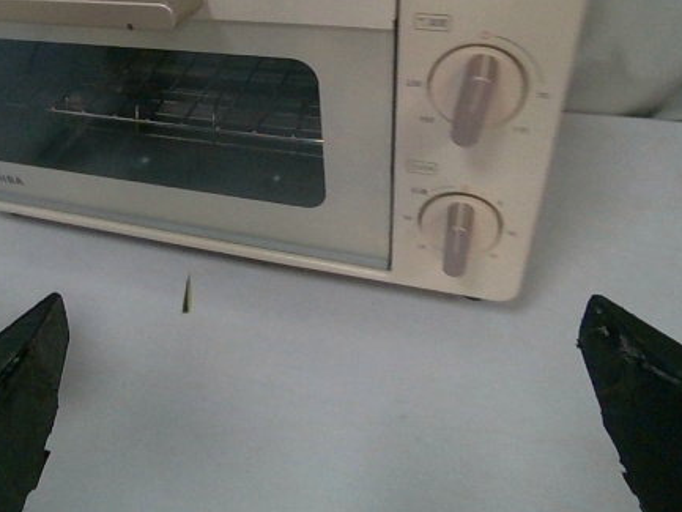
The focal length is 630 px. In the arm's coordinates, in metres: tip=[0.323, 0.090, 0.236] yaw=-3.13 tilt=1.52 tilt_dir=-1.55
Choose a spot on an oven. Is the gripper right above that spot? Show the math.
Oven: pixel (229, 52)
Going straight down, the gripper lands: below the picture
Error right in the picture ≈ -0.027 m
Error up in the picture ≈ 0.194 m
Picture right, in the arm's axes = (cos(yaw), sin(yaw)) = (cos(-3.13), sin(-3.13)) = (-1.000, -0.012)
Picture up, in the arm's axes = (-sin(yaw), cos(yaw)) = (0.012, -1.000)
Move = error right × picture right + error up × picture up = -0.027 × (-1.000, -0.012) + 0.194 × (0.012, -1.000) = (0.029, -0.194) m
Target = tip + move = (0.323, 0.090) + (0.029, -0.194) = (0.352, -0.104) m
Length of the move = √(0.029² + (-0.194)²) = 0.196 m
Lined up (within 0.02 m)? 0.196 ≥ 0.02, so no
